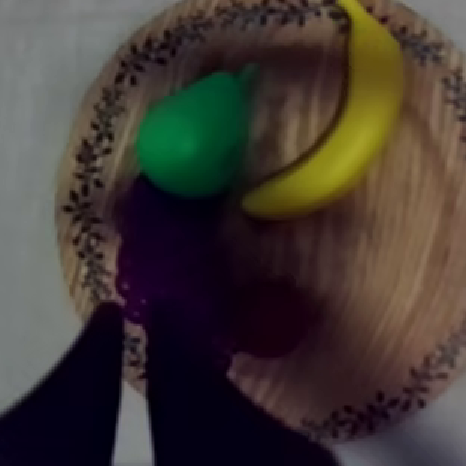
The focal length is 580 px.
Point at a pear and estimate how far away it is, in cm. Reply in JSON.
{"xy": [194, 136], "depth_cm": 33.6}
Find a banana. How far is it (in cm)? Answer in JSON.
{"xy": [342, 129], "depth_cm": 32.2}
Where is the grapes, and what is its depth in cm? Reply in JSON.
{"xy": [169, 263], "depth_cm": 33.8}
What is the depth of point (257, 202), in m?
0.350
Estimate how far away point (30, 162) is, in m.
0.422
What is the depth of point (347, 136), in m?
0.320
